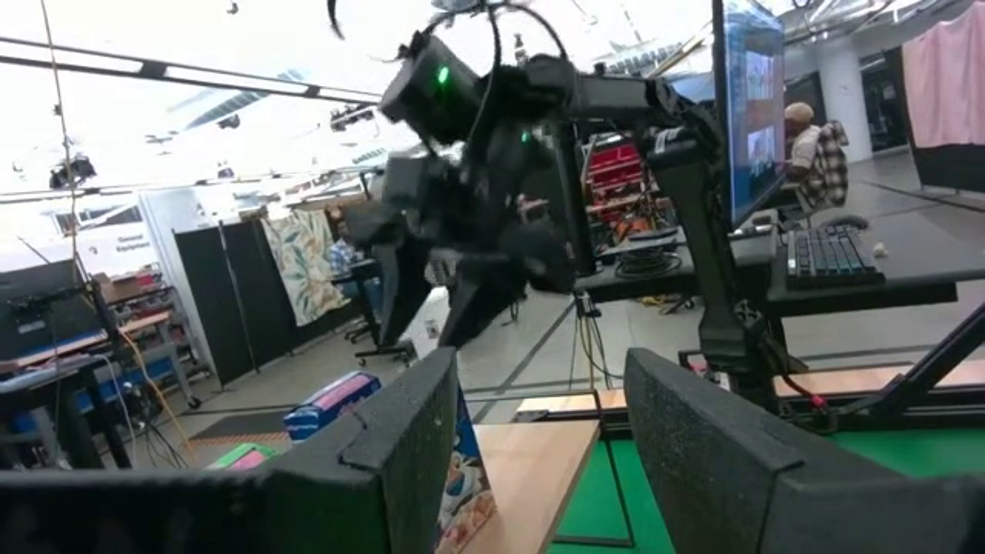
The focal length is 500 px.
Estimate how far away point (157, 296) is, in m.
4.75
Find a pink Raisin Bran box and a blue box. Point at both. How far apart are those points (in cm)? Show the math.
Pink Raisin Bran box: at (467, 510), depth ≈ 38.9 cm
Blue box: at (336, 399), depth ≈ 39.0 cm
Offset across the image ≈ 13.4 cm
Depth offset = 39.0 − 38.9 = 0.1 cm
Total distance = √(offset across the image² + depth offset²) = √(13.4² + 0.1²) = 13.4 cm
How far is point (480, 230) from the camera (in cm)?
37.9
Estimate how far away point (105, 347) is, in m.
2.81
